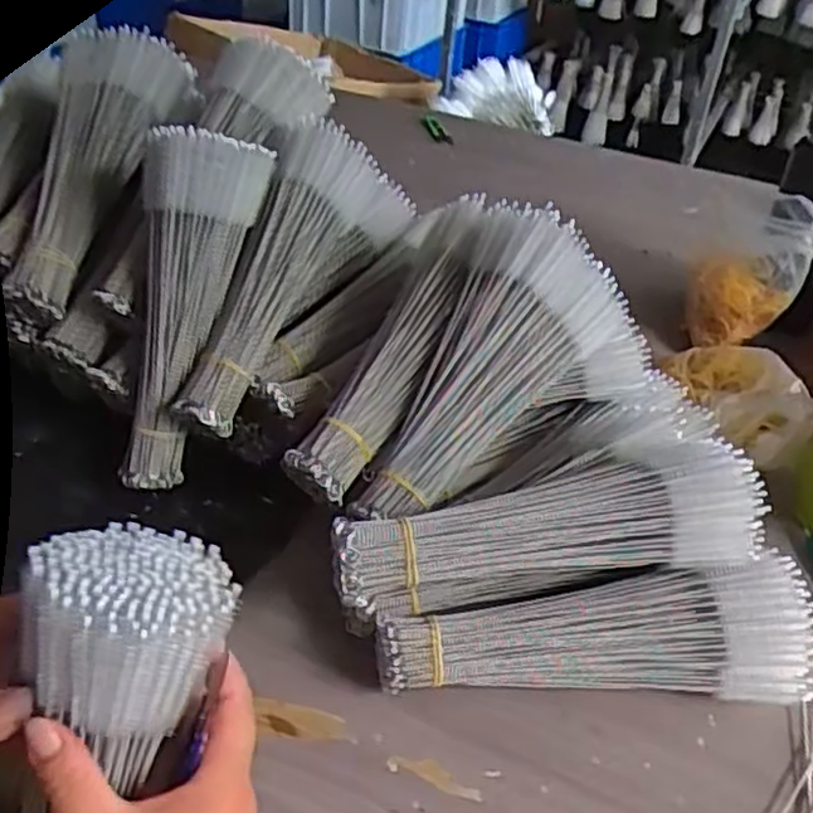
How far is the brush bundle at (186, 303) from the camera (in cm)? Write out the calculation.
Opposite edges: (220, 134), (121, 482)
True size ≈ 26.1 cm
Size in the image = √((220 - 121)² + (482 - 134)²) = 362 px
Focal length ≈ 830 px
Depth = focal length · true size / size in the image = 830 · 26.1 / 362 = 59.8 cm
